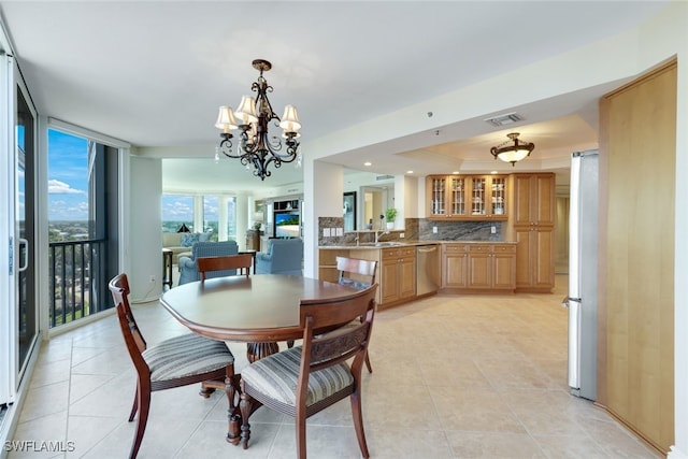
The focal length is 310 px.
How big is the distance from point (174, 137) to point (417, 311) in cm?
412

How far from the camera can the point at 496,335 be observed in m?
3.38

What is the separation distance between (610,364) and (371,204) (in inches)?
247

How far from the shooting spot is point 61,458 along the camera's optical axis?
5.25 feet

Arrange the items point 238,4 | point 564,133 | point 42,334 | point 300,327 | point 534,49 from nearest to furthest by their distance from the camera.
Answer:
point 300,327 < point 238,4 < point 534,49 < point 42,334 < point 564,133

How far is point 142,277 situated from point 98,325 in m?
1.01

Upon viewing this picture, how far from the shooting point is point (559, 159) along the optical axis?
5000mm

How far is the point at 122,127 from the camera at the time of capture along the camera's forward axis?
3.66 m

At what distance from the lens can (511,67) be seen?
2.27 meters

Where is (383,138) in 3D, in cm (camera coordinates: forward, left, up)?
(329, -42, 98)

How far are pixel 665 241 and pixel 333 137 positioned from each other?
3199 mm

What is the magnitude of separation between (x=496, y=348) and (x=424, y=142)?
7.42 feet

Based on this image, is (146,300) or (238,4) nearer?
(238,4)

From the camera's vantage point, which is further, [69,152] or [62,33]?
[69,152]

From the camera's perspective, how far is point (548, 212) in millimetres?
5379

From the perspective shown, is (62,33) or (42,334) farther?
(42,334)

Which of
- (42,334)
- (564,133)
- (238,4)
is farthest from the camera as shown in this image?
(564,133)

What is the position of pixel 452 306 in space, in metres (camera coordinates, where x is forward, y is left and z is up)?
(4.61, -1.62, -1.16)

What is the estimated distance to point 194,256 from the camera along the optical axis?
16.5 ft

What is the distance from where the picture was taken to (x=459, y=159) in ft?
17.1

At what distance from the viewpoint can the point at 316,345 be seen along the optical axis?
133cm

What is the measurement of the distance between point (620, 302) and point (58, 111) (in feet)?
16.5

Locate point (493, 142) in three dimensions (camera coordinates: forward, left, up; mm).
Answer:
(4445, -2175, 1263)
